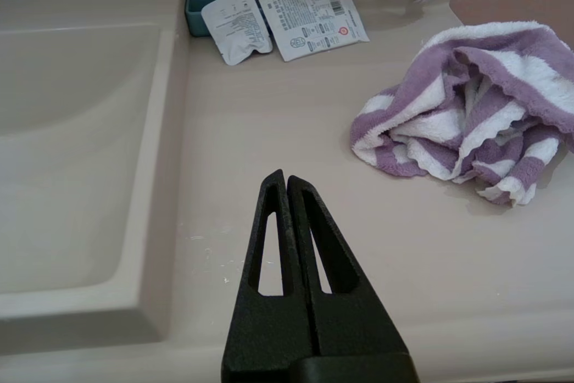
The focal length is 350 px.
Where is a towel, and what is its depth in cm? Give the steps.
Location: (477, 110)
Edges: (462, 182), (505, 22)
Size in pixels = √((505 − 462)² + (182 − 22)²) = 166 px
Actual size ≈ 13.4 cm
Distance = focal length × actual size / size in pixels = 350 × 13.4 / 166 = 28.3 cm
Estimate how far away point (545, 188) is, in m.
0.291
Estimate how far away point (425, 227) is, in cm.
27.4
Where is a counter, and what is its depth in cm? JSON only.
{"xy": [294, 164], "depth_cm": 31.4}
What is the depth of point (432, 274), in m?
0.252
